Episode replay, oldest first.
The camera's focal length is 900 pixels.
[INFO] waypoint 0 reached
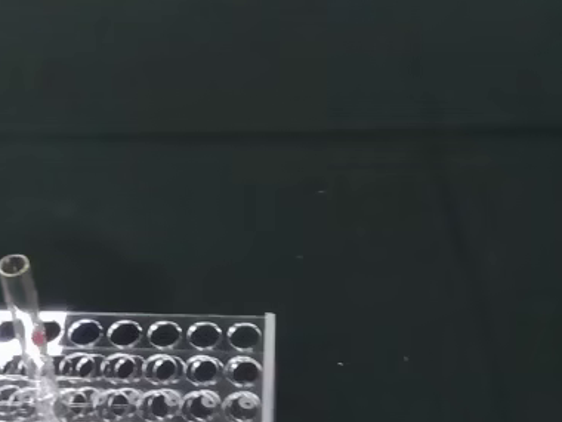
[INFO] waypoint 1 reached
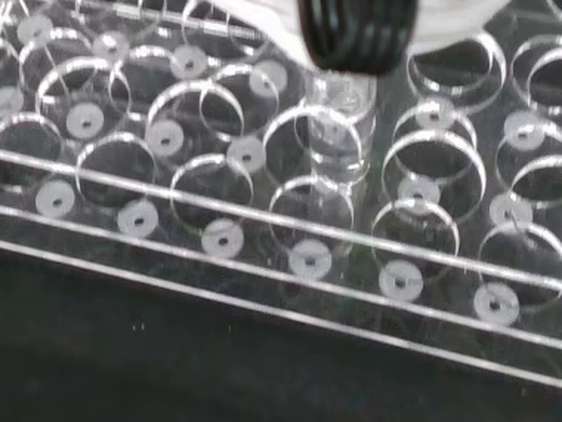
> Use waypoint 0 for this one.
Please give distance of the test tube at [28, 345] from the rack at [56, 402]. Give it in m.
My estimate is 0.058 m.
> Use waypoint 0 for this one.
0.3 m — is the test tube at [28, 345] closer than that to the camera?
no
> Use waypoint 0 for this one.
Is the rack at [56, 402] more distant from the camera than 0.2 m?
yes
